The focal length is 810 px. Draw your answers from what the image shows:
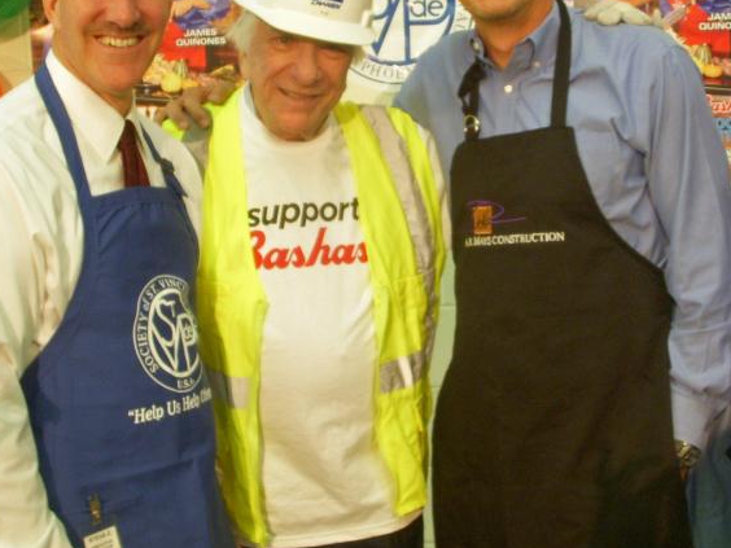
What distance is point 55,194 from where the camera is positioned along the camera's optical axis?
3.84 ft

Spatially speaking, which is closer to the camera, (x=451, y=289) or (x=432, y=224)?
(x=432, y=224)

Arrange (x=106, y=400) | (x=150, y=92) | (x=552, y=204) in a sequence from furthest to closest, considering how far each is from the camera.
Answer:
(x=150, y=92), (x=552, y=204), (x=106, y=400)

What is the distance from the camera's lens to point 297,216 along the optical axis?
1461mm

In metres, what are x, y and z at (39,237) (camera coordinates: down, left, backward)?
(-0.05, 0.43, -1.14)

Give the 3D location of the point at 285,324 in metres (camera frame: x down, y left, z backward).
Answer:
(0.09, 0.13, -1.42)

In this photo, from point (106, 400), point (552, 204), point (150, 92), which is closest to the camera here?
point (106, 400)

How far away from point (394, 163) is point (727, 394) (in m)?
0.73

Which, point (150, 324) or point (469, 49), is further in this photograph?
point (469, 49)

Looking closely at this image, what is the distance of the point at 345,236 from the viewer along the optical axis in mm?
1461

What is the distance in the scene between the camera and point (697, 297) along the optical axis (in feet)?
4.43

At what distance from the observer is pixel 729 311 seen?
1.36 meters

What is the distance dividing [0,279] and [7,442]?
0.69 feet

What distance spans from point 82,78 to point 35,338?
0.42 meters

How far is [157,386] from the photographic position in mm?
1219

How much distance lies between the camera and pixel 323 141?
1.50 metres

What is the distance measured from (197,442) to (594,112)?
2.81 ft

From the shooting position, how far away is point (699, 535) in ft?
5.10

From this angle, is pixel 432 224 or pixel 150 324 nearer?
pixel 150 324

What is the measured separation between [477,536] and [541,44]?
3.01 feet

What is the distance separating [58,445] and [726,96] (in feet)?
6.42

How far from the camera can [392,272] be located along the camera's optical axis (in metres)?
1.47

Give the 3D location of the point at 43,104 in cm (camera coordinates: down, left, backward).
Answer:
(-25, 48, -126)
